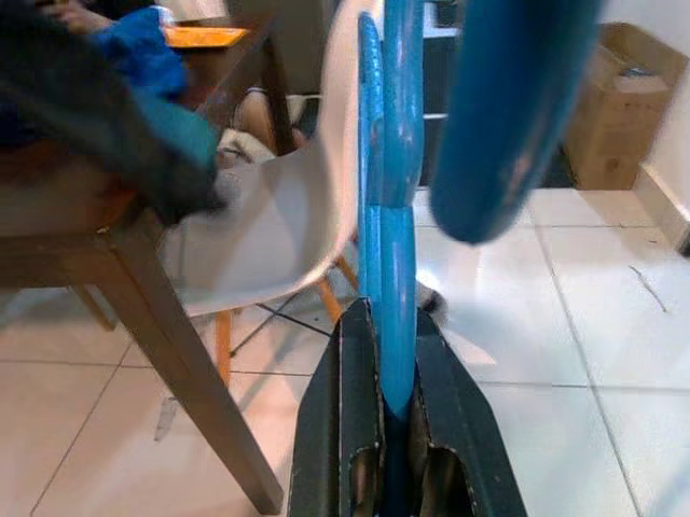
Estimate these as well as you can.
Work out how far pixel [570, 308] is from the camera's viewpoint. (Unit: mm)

Close to 1087 millimeters.

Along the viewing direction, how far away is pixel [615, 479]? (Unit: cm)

Its depth is about 79.0 centimeters.

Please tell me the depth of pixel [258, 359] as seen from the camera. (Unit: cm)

About 108.9 centimeters from the camera.

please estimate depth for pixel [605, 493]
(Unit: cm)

Its depth is about 77.7 centimeters.

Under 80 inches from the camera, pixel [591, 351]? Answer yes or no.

Yes.

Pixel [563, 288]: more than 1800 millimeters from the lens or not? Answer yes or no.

No.

